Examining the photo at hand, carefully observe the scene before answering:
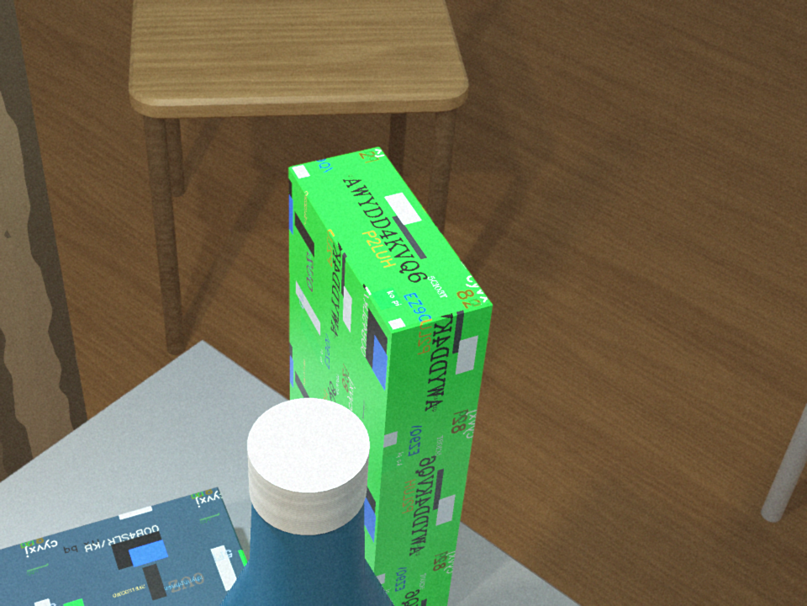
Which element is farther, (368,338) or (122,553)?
(122,553)

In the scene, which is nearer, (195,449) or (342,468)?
(342,468)

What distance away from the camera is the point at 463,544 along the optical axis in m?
0.56

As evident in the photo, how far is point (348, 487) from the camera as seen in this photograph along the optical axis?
0.30 metres

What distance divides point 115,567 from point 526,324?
1.48m

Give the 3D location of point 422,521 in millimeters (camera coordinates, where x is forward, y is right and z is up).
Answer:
(479, 7, -85)

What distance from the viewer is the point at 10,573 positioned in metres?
0.50

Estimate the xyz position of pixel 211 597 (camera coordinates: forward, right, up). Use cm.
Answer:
(50.1, -7.8, -11.9)

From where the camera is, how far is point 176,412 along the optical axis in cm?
61.1

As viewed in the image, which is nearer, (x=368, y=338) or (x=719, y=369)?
(x=368, y=338)

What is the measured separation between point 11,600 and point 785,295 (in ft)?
5.72

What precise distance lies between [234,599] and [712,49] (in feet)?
7.96

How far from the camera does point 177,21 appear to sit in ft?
5.51

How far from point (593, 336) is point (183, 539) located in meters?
1.48

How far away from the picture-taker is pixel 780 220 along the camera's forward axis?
86.03 inches

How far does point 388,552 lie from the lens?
19.05 inches

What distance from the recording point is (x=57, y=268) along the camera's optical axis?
74.2 cm

